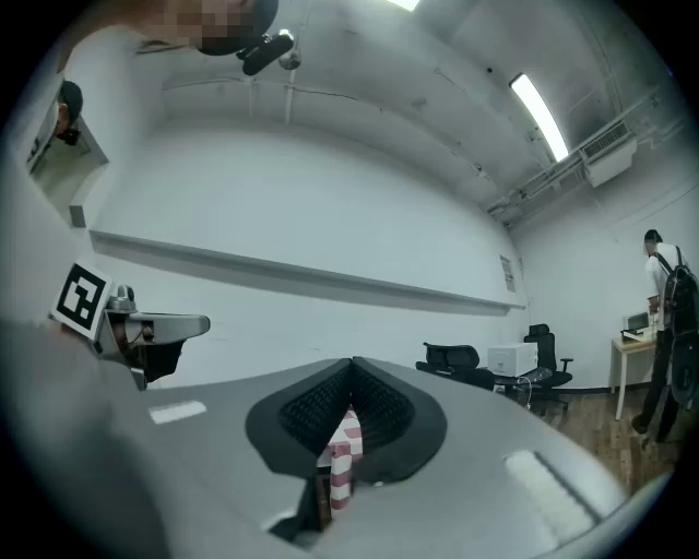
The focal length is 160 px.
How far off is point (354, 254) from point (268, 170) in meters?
0.986

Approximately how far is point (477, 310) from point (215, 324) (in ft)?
8.135

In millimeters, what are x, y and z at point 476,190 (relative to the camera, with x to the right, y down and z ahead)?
(1863, -1277, 1942)

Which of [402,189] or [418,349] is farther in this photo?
[402,189]

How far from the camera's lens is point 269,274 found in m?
1.049

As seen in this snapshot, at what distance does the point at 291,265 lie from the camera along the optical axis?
3.216 ft

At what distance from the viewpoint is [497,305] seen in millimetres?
1747

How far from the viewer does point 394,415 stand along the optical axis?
0.063 m

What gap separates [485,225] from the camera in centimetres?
203.4

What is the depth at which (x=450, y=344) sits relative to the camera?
1.364 metres

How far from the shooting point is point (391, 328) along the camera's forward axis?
122.5cm

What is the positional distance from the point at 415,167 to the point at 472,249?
1241 mm

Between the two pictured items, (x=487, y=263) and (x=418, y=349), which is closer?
(x=418, y=349)

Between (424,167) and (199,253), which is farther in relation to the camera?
(424,167)

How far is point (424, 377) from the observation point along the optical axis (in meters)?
0.074

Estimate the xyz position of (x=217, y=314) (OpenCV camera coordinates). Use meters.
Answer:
(-0.848, 0.247, 0.862)

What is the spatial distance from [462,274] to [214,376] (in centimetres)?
216.7
